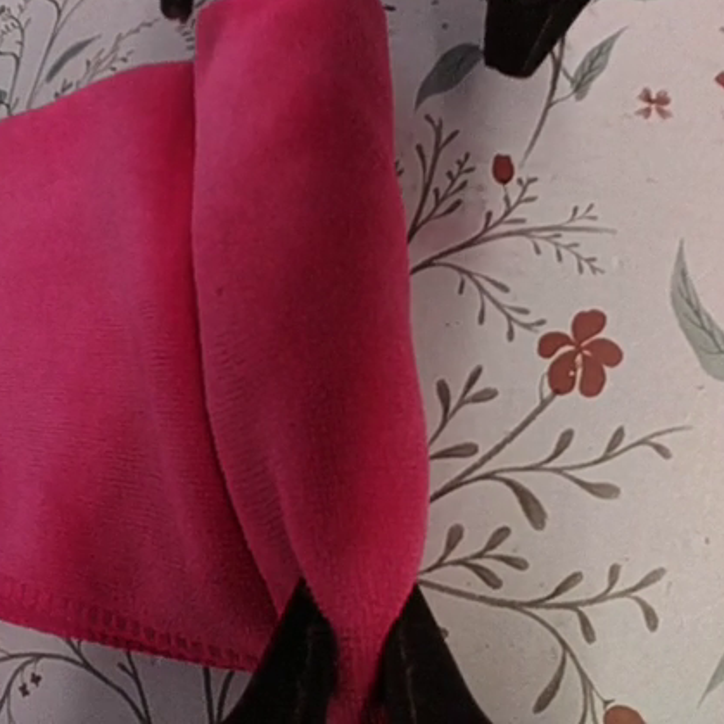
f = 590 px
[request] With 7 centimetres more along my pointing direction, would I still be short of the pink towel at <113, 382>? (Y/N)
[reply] N
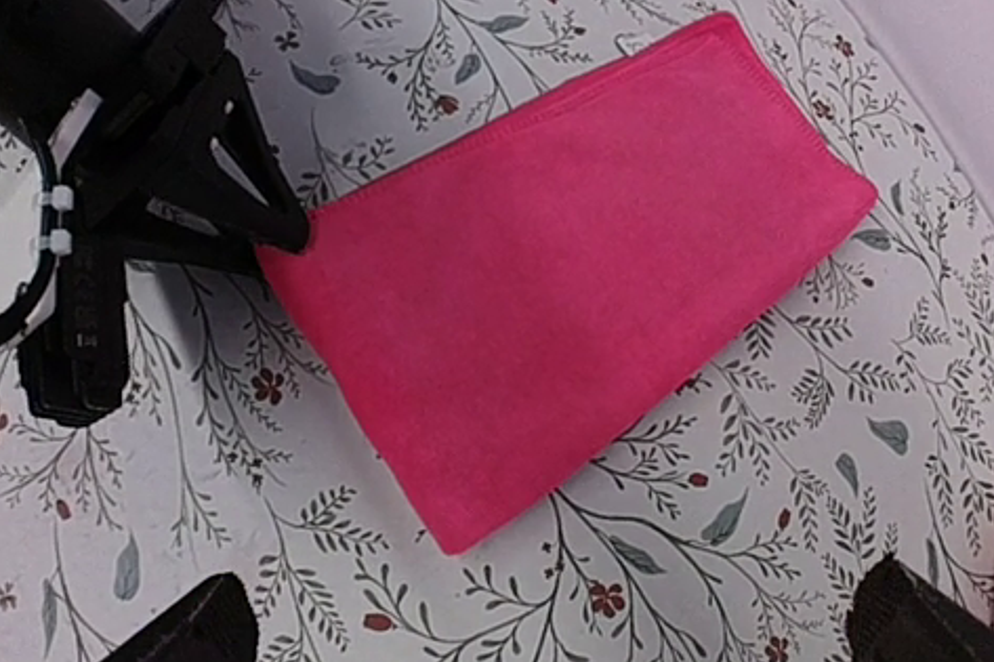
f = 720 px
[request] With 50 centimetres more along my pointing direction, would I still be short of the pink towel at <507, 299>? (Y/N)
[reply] N
